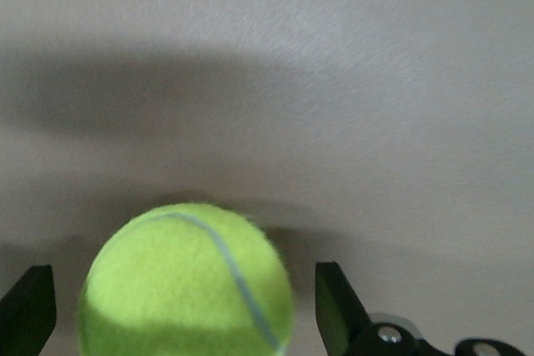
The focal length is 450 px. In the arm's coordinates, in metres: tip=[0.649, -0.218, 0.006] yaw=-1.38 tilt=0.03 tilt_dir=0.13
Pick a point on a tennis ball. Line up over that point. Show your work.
Tennis ball: pixel (187, 306)
Where the gripper would land: (186, 274)
Offset right in the picture ≈ 0.003 m
Offset up in the picture ≈ 0.006 m, ignoring height (the point only appears below the landing spot because of the viewpoint)
Picture right, in the arm's axes = (cos(yaw), sin(yaw)) = (cos(-1.38), sin(-1.38)) = (0.190, -0.982)
Picture up, in the arm's axes = (-sin(yaw), cos(yaw)) = (0.982, 0.190)
Move = offset right × picture right + offset up × picture up = 0.003 × (0.190, -0.982) + 0.006 × (0.982, 0.190) = (0.006, -0.002) m
Goal = tip + move = (0.649, -0.218) + (0.006, -0.002) = (0.655, -0.220) m
Distance to move = √(0.006² + (-0.002)²) = 0.006 m
Lined up before the move (within 0.02 m)? 0.006 < 0.02, so yes
